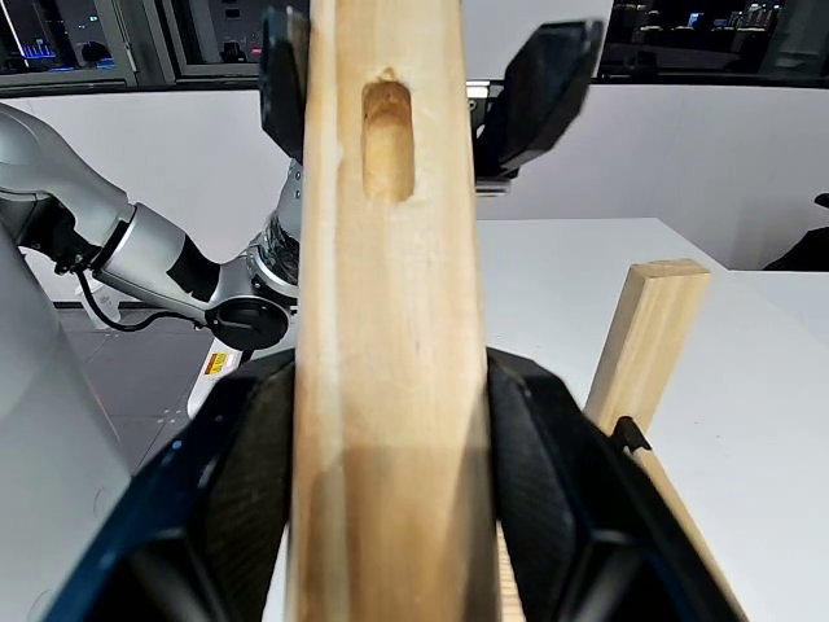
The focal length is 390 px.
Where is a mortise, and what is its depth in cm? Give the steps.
Location: (386, 100)
Opposite edges: (388, 82), (388, 201)
Size in pixels = 201 - 82 = 119 px
Physical size ≈ 2.9 cm
Depth = focal length × physical size / size in pixels = 390 × 2.9 / 119 = 9.5 cm
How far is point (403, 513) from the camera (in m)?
0.076
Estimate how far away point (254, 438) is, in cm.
6.7
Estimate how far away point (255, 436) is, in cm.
6.8
